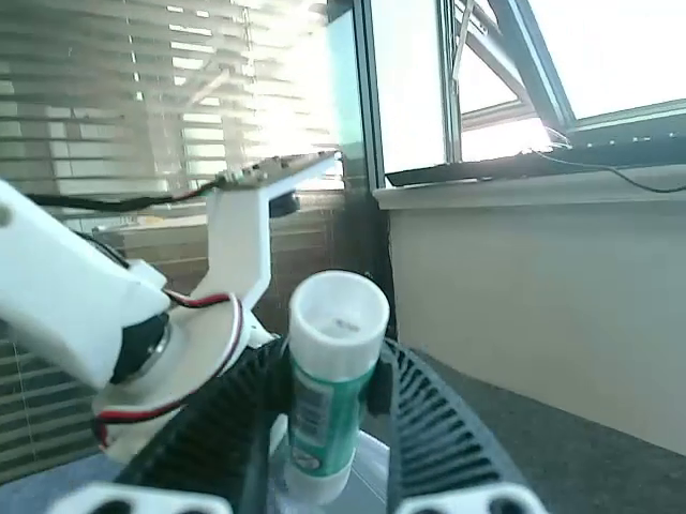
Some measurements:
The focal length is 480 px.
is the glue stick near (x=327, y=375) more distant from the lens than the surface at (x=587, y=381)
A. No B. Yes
A
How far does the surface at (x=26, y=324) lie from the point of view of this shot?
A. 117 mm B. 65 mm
A
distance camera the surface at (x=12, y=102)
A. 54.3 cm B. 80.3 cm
A
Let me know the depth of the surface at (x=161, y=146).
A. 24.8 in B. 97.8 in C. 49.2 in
A
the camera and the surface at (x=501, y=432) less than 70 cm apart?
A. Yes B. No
A
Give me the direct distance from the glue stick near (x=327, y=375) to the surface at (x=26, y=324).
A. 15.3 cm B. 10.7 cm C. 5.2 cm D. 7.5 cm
D
